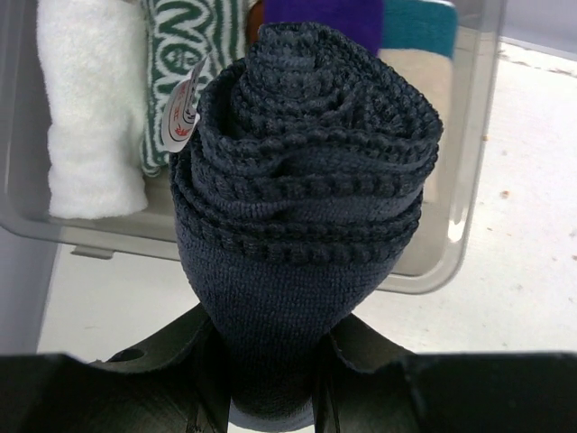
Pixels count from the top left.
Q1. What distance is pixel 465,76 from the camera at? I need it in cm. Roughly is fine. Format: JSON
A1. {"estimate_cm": 31}

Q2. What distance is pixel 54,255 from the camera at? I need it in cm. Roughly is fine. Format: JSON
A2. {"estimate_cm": 39}

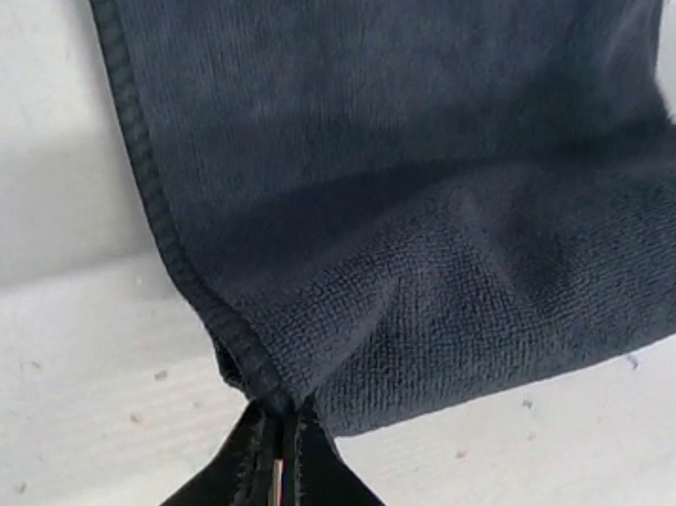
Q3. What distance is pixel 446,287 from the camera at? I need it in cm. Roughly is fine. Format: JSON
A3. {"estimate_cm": 15}

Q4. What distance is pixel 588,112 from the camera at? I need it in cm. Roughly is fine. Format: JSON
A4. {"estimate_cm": 21}

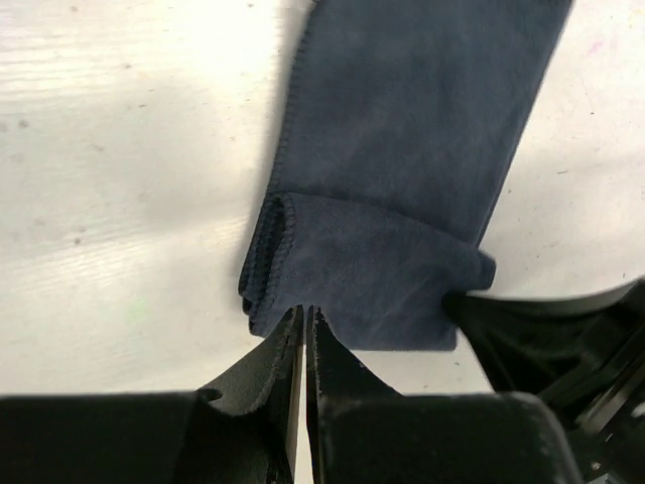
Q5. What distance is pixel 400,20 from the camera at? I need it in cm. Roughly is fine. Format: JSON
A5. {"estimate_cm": 21}

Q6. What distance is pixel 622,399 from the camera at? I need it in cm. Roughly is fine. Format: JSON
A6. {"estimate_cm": 16}

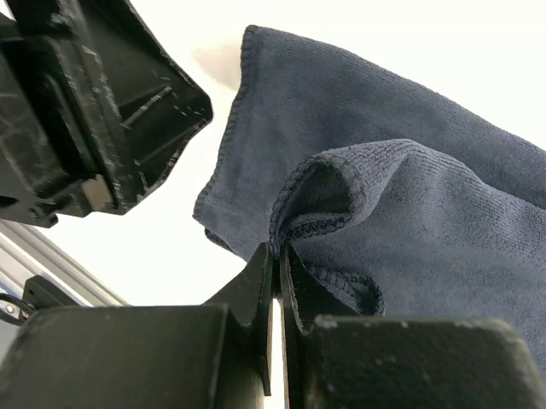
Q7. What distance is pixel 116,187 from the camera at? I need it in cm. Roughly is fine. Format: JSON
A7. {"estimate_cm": 9}

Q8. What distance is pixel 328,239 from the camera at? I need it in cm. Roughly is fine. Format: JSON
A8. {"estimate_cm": 16}

